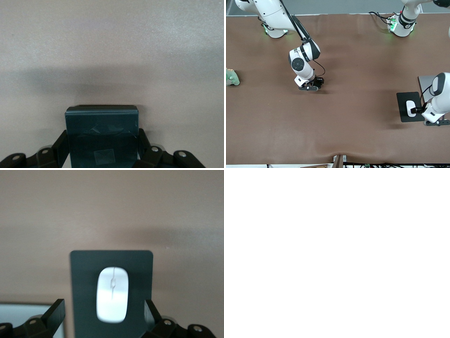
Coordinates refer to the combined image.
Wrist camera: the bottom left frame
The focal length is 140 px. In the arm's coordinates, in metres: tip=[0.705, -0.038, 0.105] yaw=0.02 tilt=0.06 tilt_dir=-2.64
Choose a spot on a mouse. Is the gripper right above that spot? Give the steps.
Mouse: at (112, 294)
Where the gripper would land: (110, 282)
Error right in the image ≈ 0.005 m
Error up in the image ≈ -0.023 m
Image right, in the arm's axes = (cos(yaw), sin(yaw)) = (cos(0.02), sin(0.02)) = (1.000, 0.020)
Image up, in the arm's axes = (-sin(yaw), cos(yaw)) = (-0.020, 1.000)
Move = error right × image right + error up × image up = 0.005 × (1.000, 0.020) + (-0.023) × (-0.020, 1.000) = (0.005, -0.023) m
Goal = tip + move = (0.705, -0.038) + (0.005, -0.023) = (0.710, -0.061) m
Length of the move = √(0.005² + (-0.023)²) = 0.024 m
Lined up (within 0.02 m)? 0.024 ≥ 0.02, so no
